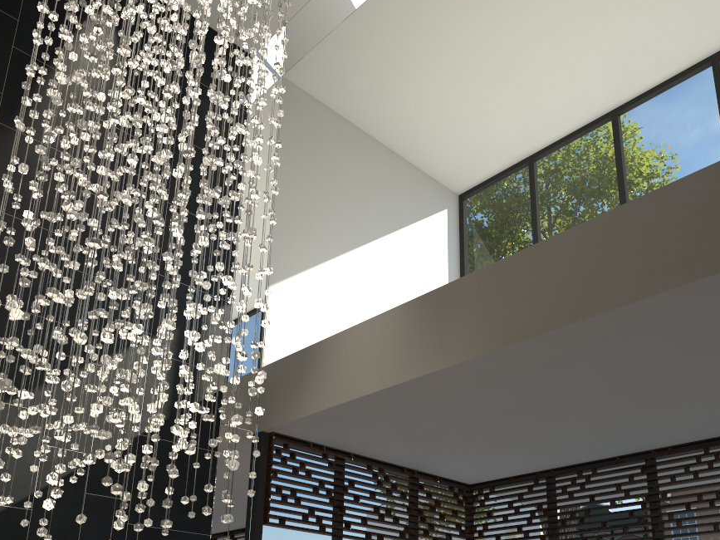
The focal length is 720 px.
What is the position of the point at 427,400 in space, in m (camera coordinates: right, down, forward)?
(0.41, 0.78, 4.28)

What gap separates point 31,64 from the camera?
374 cm

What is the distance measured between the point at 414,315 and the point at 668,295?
1.50 metres

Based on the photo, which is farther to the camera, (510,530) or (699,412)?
(510,530)

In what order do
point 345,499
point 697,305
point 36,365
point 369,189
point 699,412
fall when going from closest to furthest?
1. point 36,365
2. point 697,305
3. point 699,412
4. point 345,499
5. point 369,189

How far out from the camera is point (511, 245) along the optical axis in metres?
7.04

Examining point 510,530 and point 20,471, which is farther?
point 510,530

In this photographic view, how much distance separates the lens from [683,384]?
13.0ft

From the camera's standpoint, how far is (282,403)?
485 cm

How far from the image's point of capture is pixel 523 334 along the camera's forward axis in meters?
3.52

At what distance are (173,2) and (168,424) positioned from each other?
235 cm

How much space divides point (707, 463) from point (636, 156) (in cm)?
276

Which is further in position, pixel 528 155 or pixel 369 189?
pixel 528 155

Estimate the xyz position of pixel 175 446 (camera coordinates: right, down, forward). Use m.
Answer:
(-0.80, 0.76, 3.04)

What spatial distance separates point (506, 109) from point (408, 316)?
3206mm

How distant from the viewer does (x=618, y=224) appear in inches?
133

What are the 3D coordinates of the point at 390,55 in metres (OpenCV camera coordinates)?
(0.25, -1.68, 6.30)

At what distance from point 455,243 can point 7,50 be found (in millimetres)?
4263

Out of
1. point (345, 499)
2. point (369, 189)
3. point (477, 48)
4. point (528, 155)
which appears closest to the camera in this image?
point (345, 499)

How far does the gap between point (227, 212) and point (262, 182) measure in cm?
221

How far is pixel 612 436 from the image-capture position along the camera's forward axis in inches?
190

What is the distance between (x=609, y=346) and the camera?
3.54 meters

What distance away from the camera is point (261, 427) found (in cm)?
495
